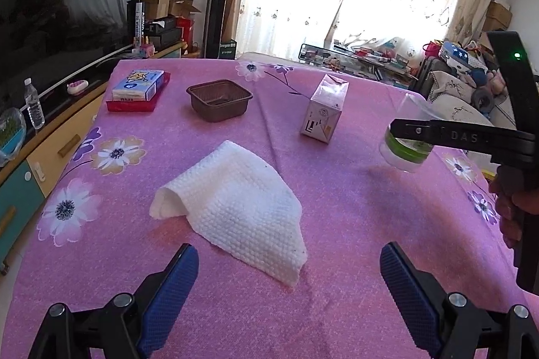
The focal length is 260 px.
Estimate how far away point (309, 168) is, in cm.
27.3
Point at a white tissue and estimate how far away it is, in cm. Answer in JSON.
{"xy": [234, 200], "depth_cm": 20.2}
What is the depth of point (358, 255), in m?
0.20
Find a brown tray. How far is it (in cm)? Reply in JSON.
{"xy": [222, 105], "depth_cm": 28.8}
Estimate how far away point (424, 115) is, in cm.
21.4
